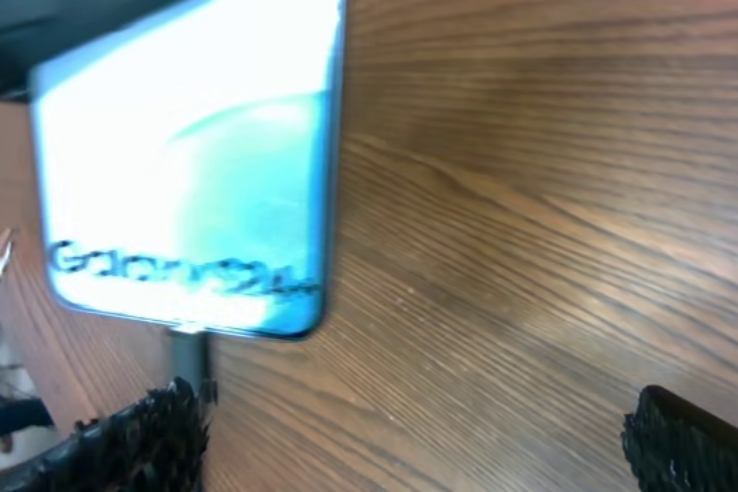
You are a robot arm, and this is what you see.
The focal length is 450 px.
* **fingers to the phone forward along the gripper's axis:** 1.1 inches
* **tool-frame up/down offset to the phone:** 2.3 inches up
* **the phone side relative to gripper (left/right):** left
